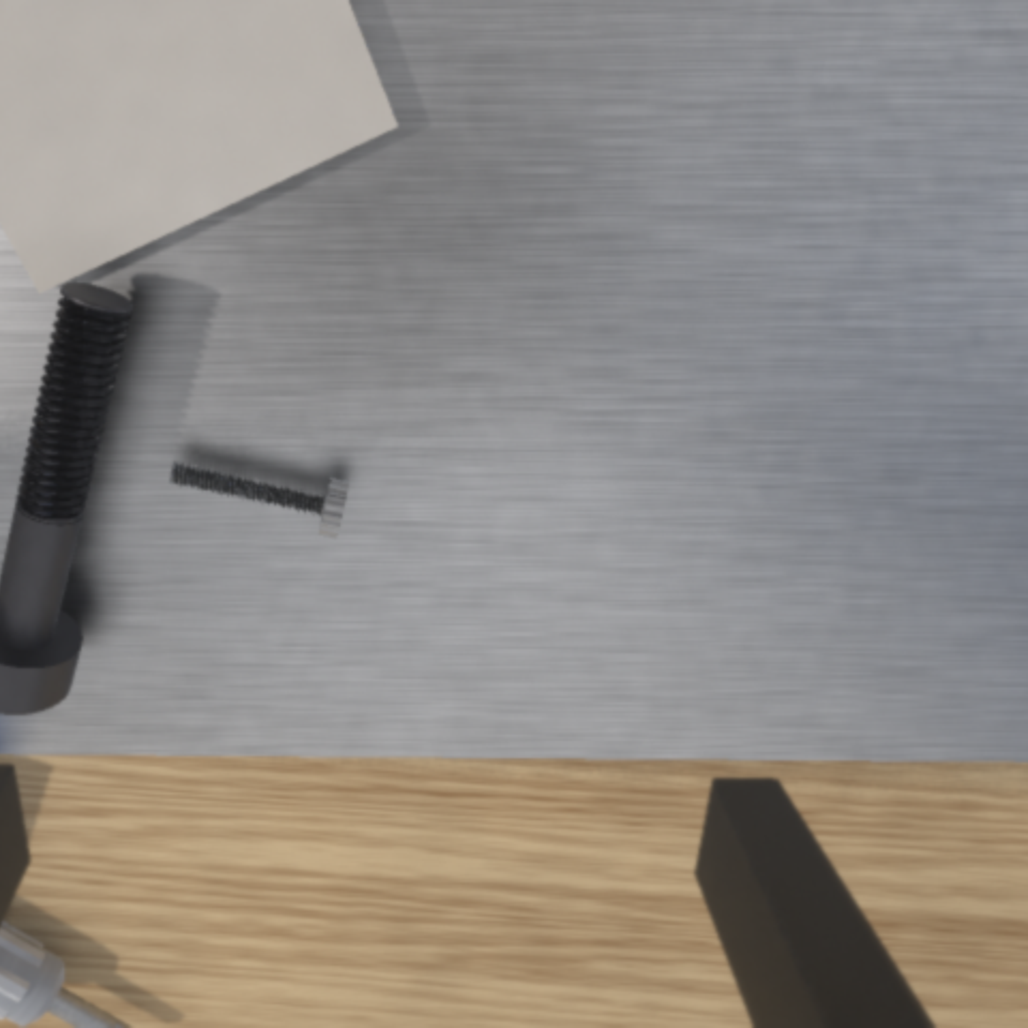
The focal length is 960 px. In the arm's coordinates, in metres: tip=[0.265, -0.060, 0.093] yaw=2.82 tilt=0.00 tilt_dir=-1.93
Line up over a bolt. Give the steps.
Bolt: at (268, 493)
Where the gripper would land: (378, 448)
Error right in the picture ~ -0.026 m
Error up in the picture ~ -0.009 m
Picture right, in the arm's axes = (cos(yaw), sin(yaw)) = (cos(2.82), sin(2.82)) = (-0.949, 0.316)
Picture up, in the arm's axes = (-sin(yaw), cos(yaw)) = (-0.316, -0.949)
Move = error right * picture right + error up * picture up = -0.026 * (-0.949, 0.316) + (-0.009) * (-0.316, -0.949) = (0.028, 0.000) m
New position = tip + move = (0.265, -0.060) + (0.028, 0.000) = (0.293, -0.060) m
Length of the move = sqrt(0.028**2 + 0.000**2) = 0.028 m
Lined up before the move (within 0.02 m)? 0.028 >= 0.02, so no
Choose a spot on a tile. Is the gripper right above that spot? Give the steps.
Tile: at (135, 110)
Where the gripper would land: (378, 448)
Error right in the picture ~ -0.051 m
Error up in the picture ~ 0.077 m
Picture right, in the arm's axes = (cos(yaw), sin(yaw)) = (cos(2.82), sin(2.82)) = (-0.949, 0.316)
Picture up, in the arm's axes = (-sin(yaw), cos(yaw)) = (-0.316, -0.949)
Move = error right * picture right + error up * picture up = -0.051 * (-0.949, 0.316) + 0.077 * (-0.316, -0.949) = (0.024, -0.089) m
New position = tip + move = (0.265, -0.060) + (0.024, -0.089) = (0.289, -0.149) m
Length of the move = sqrt(0.024**2 + (-0.089)**2) = 0.092 m
Lined up (within 0.02 m)? 0.092 >= 0.02, so no
